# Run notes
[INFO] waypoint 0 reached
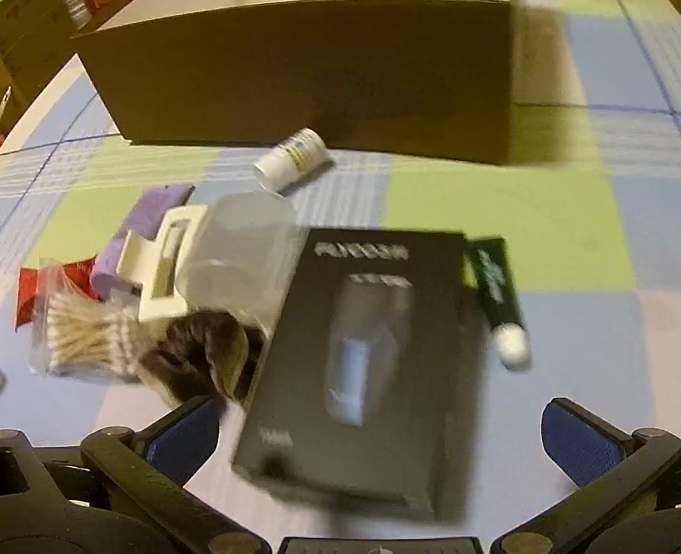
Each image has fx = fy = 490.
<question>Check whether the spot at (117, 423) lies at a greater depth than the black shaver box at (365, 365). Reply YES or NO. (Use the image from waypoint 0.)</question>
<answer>YES</answer>
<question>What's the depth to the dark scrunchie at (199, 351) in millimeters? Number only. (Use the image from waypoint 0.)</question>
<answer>234</answer>
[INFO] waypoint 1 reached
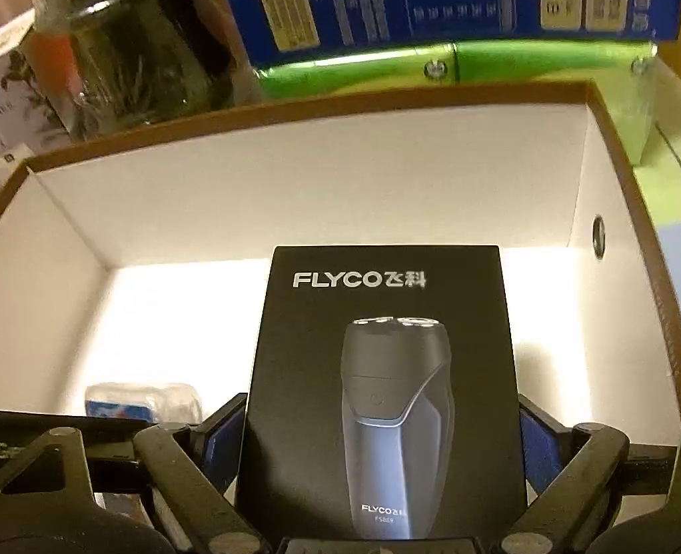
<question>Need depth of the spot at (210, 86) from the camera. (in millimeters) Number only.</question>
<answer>314</answer>
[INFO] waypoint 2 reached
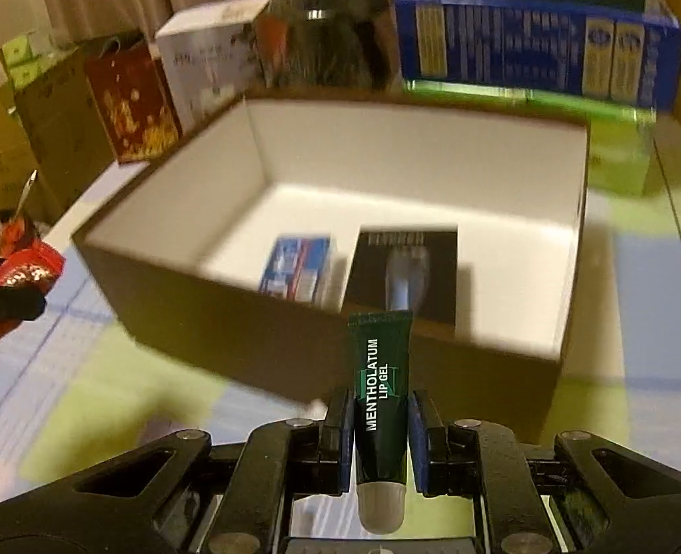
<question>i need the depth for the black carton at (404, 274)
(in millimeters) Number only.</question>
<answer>352</answer>
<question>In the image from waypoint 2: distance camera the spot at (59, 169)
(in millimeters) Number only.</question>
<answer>1110</answer>
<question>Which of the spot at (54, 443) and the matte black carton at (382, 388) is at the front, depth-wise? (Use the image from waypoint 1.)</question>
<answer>spot at (54, 443)</answer>
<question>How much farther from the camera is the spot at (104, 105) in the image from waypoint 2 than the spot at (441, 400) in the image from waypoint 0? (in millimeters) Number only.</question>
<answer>398</answer>
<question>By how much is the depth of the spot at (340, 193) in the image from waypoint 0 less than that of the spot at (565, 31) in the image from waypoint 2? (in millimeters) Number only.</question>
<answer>54</answer>
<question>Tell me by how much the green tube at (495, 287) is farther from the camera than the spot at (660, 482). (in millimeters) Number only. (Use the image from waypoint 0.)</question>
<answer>174</answer>
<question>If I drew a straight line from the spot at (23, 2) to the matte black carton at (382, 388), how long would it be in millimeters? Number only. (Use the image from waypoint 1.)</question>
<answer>1449</answer>
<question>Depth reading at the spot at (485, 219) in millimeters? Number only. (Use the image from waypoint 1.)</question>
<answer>264</answer>
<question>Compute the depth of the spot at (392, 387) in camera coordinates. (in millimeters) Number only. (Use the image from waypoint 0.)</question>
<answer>185</answer>
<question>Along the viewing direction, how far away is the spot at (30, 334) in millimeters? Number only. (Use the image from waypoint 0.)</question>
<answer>303</answer>
